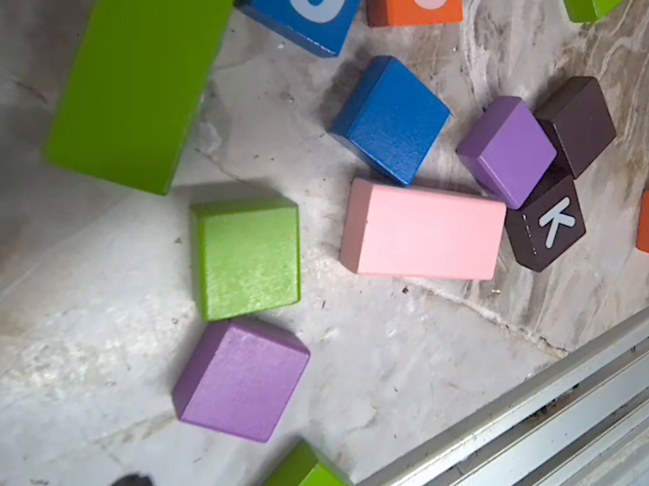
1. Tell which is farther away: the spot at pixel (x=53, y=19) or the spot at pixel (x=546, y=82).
the spot at pixel (x=546, y=82)
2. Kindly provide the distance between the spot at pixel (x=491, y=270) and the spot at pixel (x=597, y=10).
10.8 centimetres
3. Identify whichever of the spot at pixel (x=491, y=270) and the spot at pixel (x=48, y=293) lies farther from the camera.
the spot at pixel (x=491, y=270)
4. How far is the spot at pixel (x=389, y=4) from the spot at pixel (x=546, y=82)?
8.8 centimetres
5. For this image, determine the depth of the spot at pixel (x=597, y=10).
19.9 centimetres
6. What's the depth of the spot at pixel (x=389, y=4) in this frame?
16.7 centimetres
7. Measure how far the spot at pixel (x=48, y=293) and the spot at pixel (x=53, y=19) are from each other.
6.9 centimetres
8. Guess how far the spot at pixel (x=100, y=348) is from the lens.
18.0 centimetres
